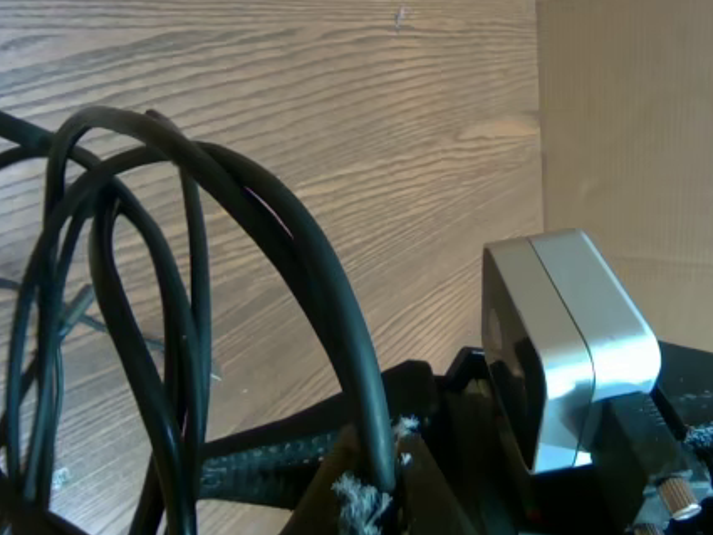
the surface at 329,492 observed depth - 69 millimetres
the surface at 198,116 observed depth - 376 millimetres
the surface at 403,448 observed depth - 82 millimetres
